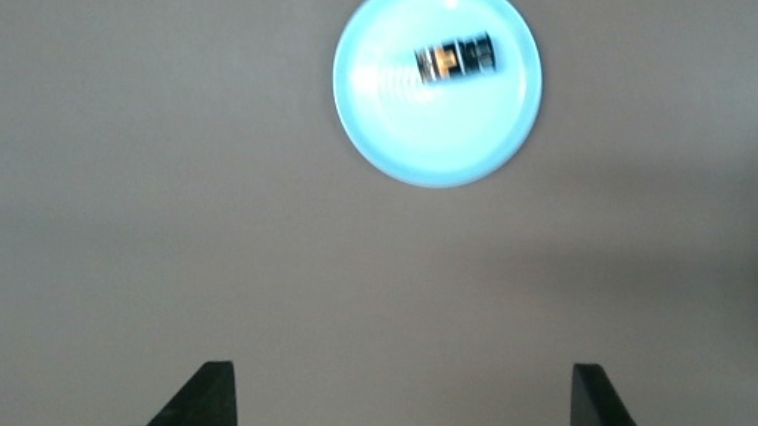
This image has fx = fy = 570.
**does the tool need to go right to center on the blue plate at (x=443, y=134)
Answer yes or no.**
yes

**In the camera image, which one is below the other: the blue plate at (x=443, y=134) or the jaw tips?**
the jaw tips

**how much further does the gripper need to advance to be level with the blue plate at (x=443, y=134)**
14.5 inches

